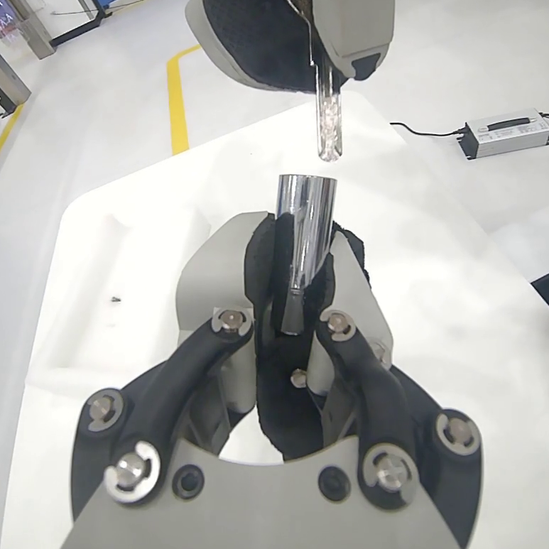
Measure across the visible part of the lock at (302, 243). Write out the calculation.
Actual size ≈ 5.0 cm
Edge pixels: (295, 335), (308, 175)
Apparent size = sqrt((308 - 295)^2 + (335 - 175)^2) = 161 px
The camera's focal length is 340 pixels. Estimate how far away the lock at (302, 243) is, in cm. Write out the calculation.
Distance from the camera = focal length * actual size / apparent size = 340 * 5.0 / 161 = 10.6 cm
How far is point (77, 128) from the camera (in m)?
2.474
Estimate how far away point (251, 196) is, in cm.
51.7
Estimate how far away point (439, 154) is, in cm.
130.4
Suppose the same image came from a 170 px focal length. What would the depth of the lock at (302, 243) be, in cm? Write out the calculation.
Distance from the camera = focal length * actual size / apparent size = 170 * 5.0 / 161 = 5.3 cm
